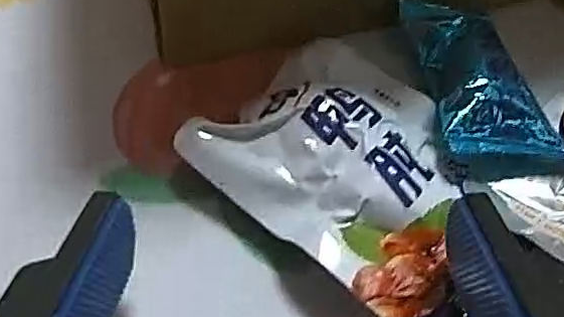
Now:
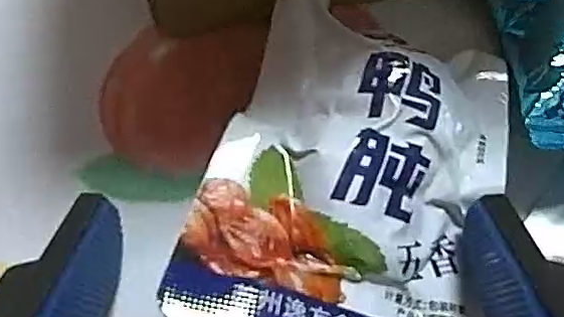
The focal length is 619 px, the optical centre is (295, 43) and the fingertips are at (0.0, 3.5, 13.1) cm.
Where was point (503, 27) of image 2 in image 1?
[424, 61]
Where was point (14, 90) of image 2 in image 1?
[33, 116]
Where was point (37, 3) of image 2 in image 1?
[48, 42]
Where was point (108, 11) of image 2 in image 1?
[114, 48]
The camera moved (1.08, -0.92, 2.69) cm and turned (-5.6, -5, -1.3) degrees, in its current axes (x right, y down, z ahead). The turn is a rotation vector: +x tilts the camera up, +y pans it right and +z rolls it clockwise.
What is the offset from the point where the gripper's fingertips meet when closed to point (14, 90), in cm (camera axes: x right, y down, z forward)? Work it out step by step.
Same point in image 1: (33, 116)
Lens distortion: large, but it mostly cancels out here
Without the rotation = (33, 116) rotated by (5.6, 5, 1.3) degrees = (95, 49)
Disparity in x = 95 − 14 = 81 px
Pixels from centre = 95 − 295 = -200 px
Depth = (focal length × move right − pixels from centre × move ahead) / disparity = (619 × 1.08 − (-200) × 2.69) / 81 = (668.52 − (-538)) / 81 = 1206.52 / 81 = 14.9 cm
Right of the camera ≈ -7.3 cm
Down from the camera ≈ 1.2 cm
Offset = (right, down, depth) − fingertips = (-7.3, 1.2, 14.9) − (0.0, 3.5, 13.1) = (-7.3, -2.3, 1.8) cm
If I closed now, would that point be between the fingertips? no
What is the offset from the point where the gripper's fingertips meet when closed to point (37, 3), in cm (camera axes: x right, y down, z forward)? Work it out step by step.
Same point in image 1: (48, 42)
Lens distortion: large, but it mostly cancels out here
Without the rotation = (48, 42) rotated by (5.6, 5, 1.3) degrees = (108, -23)
Disparity in x = 108 − 37 = 71 px
Pixels from centre = 108 − 295 = -187 px
Depth = (focal length × move right − pixels from centre × move ahead) / disparity = (619 × 1.08 − (-187) × 2.69) / 71 = (668.52 − (-503.03)) / 71 = 1171.55 / 71 = 16.5 cm
Right of the camera ≈ -7.3 cm
Down from the camera ≈ -1.1 cm
Offset = (right, down, depth) − fingertips = (-7.3, -1.1, 16.5) − (0.0, 3.5, 13.1) = (-7.3, -4.6, 3.4) cm
If I closed now, would that point be between the fingertips? no
